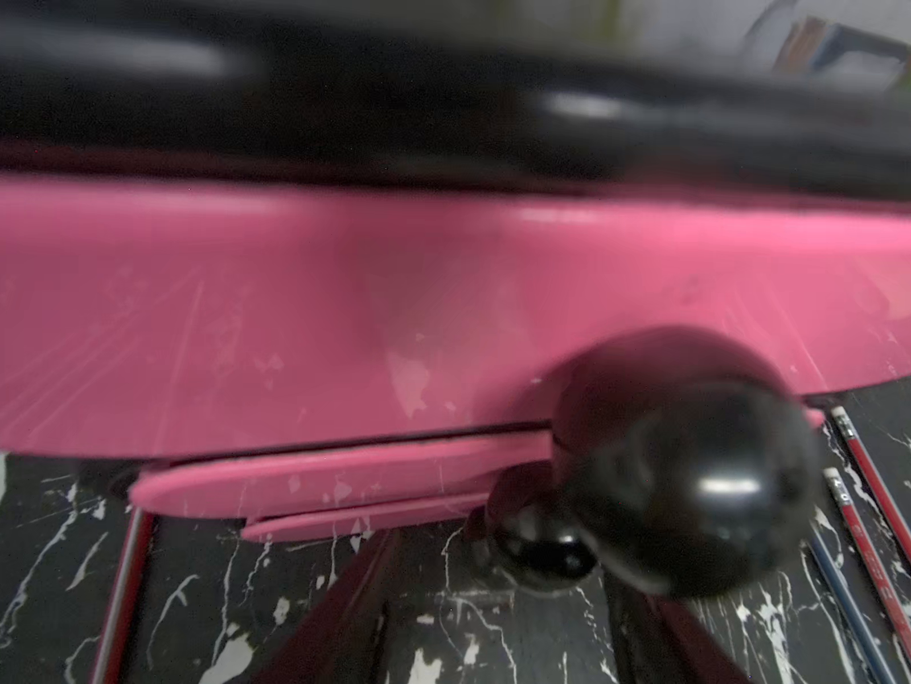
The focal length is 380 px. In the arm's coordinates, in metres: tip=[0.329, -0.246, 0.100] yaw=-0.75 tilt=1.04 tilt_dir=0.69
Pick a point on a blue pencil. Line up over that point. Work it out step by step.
Blue pencil: pixel (821, 554)
Spot straight below the gripper: (461, 568)
Error right in the picture ≈ 0.188 m
Error up in the picture ≈ 0.006 m
Picture right, in the arm's axes = (cos(yaw), sin(yaw)) = (cos(-0.75), sin(-0.75)) = (0.732, -0.682)
Picture up, in the arm's axes = (-sin(yaw), cos(yaw)) = (0.682, 0.732)
Move = error right * picture right + error up * picture up = 0.188 * (0.732, -0.682) + 0.006 * (0.682, 0.732) = (0.142, -0.124) m
Target = tip + move = (0.329, -0.246) + (0.142, -0.124) = (0.471, -0.370) m
Length of the move = sqrt(0.142^2 + (-0.124)^2) = 0.189 m
Already lined up (within 0.02 m)? 0.189 >= 0.02, so no
